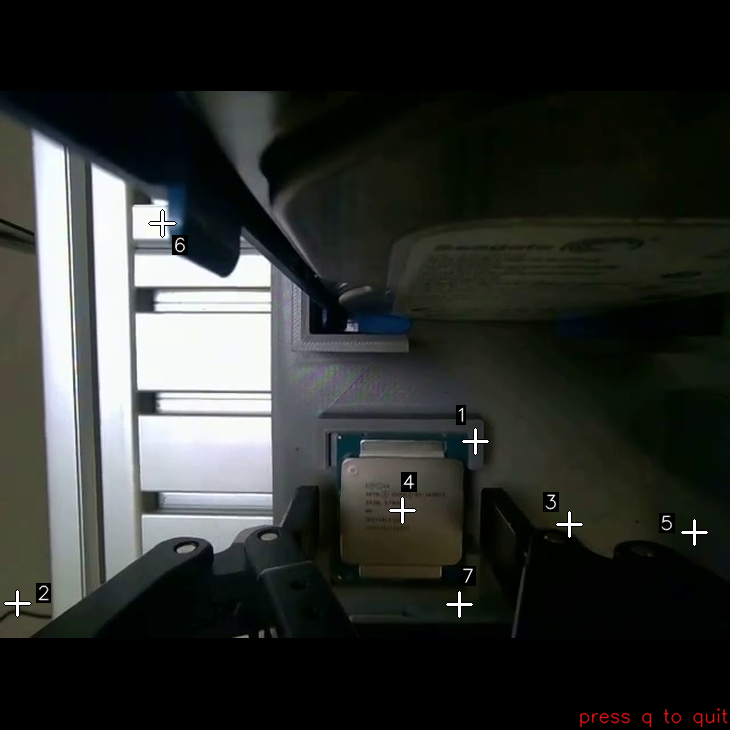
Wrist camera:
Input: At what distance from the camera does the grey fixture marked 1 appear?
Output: It's about 5.9 in away.
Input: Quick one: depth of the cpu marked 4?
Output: I'd say 5.9 in.
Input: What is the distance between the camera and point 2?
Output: 41.3 in.
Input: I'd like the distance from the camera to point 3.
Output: Around 6.4 in.
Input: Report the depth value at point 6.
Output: 6.6 in, roughly.
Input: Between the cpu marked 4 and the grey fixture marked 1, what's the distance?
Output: I'd say 1.3 in.
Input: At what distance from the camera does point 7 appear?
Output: I'd say 6.1 in.
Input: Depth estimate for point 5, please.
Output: About 6.4 in from the camera.
